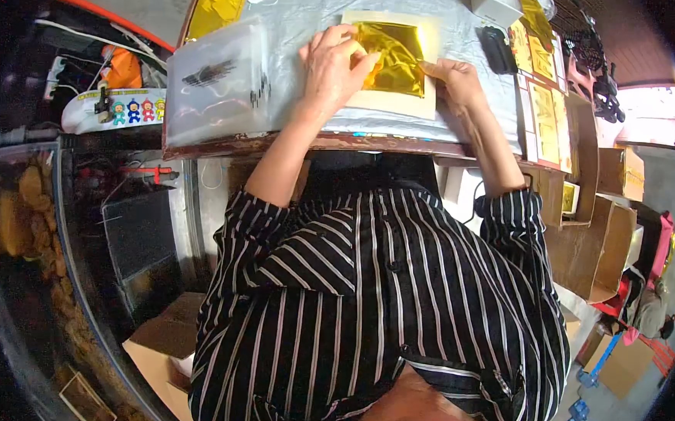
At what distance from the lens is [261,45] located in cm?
34.1

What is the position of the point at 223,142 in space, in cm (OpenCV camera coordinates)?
(-20.1, -12.2, 37.4)

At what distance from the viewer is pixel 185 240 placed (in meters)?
1.033

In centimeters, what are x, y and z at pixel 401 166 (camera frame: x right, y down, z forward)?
(15.0, -10.5, 53.6)

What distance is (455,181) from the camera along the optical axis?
100.5cm

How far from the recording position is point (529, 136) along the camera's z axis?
0.325m

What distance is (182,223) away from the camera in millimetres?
1010

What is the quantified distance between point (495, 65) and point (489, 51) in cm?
3.2

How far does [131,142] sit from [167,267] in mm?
654

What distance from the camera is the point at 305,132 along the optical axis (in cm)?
29.4

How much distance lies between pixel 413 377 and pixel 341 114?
0.365 m

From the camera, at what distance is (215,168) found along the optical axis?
42.26 inches

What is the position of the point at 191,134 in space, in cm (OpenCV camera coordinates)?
(-27.2, -14.4, 36.7)

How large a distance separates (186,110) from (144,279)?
76.9cm

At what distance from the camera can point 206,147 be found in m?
0.376

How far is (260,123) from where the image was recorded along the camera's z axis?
368mm
